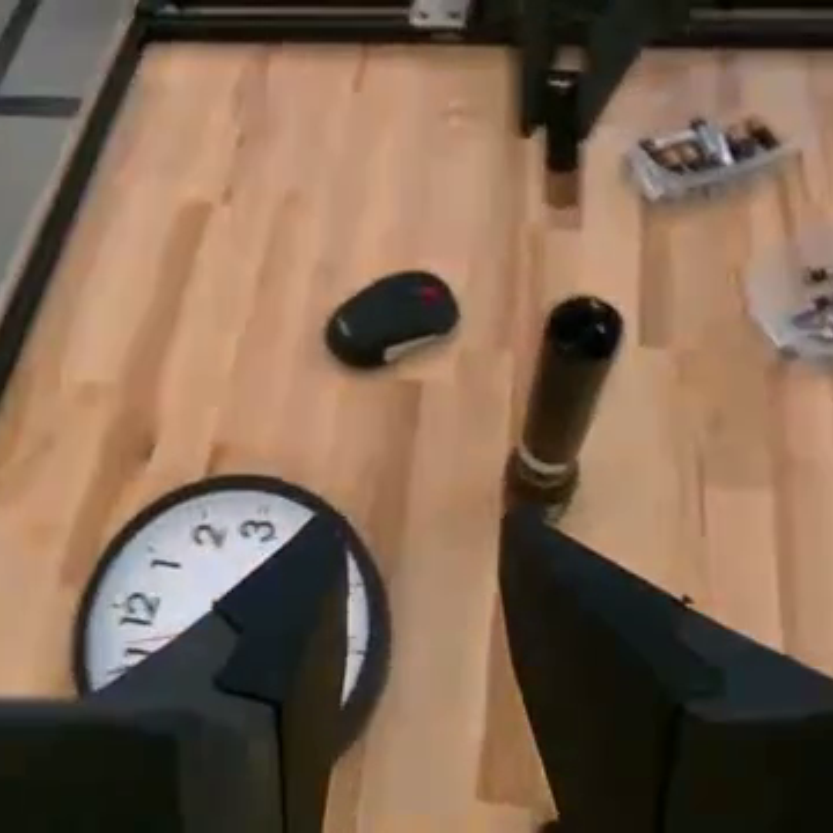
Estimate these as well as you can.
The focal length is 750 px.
Query: If the camera had to dodge the dark cylindrical flashlight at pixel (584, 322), which way should it dodge, left or right?
Result: left
Query: In which direction, leftward or rightward from the camera, would a sideways sweep of the clock bring it into contact with the dark cylindrical flashlight?
Result: rightward
Query: If the camera rolled a half turn around its lens axis, which side of the image would the clock be on, left or right?
Result: right
Query: If the camera focused exactly on the dark cylindrical flashlight, would the clock be blurred because it lies in front of the focus or behind the focus?
Result: behind the focus
